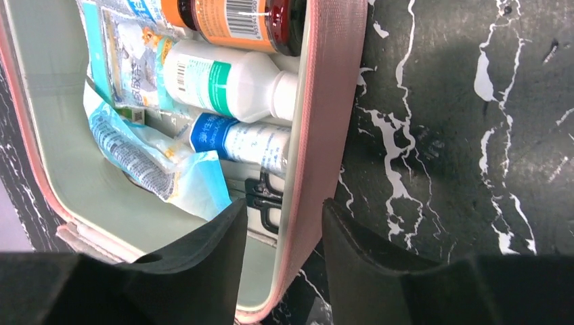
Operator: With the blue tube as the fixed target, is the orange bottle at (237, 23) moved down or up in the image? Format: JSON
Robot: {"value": "down"}
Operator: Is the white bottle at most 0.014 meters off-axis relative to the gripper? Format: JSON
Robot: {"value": false}
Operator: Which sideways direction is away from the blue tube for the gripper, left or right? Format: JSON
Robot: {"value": "right"}
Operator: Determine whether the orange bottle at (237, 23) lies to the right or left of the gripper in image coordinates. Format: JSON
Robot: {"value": "left"}
